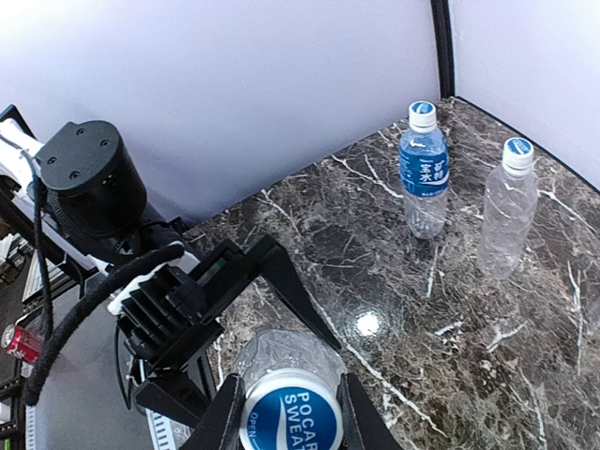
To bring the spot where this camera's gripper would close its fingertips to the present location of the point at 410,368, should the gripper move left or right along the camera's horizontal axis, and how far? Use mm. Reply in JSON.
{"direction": "right", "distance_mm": 146}

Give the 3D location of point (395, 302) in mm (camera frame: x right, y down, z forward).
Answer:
(142, 104, 414)

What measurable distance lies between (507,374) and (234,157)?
594 millimetres

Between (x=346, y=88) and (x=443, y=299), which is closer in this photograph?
(x=443, y=299)

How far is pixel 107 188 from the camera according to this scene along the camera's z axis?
0.536ft

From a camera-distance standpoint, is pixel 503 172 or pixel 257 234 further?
pixel 257 234

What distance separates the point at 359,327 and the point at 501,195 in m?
0.24

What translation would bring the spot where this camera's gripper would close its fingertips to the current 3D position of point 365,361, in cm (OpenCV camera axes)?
(9.3, 11.9, 28.1)

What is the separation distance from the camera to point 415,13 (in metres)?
0.56

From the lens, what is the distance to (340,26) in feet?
1.74

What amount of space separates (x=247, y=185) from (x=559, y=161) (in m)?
0.65

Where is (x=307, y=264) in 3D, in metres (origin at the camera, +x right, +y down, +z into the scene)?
(0.025, 0.061, 0.500)

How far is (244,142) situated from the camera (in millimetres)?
619

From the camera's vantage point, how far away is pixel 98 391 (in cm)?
45.1

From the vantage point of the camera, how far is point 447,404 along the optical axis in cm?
30.5

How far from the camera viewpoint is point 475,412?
286 mm

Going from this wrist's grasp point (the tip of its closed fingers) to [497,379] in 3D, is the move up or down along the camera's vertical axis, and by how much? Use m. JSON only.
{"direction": "down", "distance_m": 0.132}

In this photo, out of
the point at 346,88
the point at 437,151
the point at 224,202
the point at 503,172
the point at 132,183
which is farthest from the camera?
the point at 224,202

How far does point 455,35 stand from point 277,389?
0.79 metres

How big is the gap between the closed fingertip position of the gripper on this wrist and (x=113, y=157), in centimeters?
14.9

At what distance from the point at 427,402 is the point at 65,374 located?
0.66m

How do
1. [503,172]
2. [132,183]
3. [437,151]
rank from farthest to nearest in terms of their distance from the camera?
[437,151]
[503,172]
[132,183]

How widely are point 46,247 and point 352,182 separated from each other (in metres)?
0.67

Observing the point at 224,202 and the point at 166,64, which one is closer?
the point at 166,64

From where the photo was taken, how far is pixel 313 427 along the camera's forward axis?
7.7 centimetres

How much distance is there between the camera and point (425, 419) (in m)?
0.30

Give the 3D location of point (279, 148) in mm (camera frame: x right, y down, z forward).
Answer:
(-24, -162, 660)
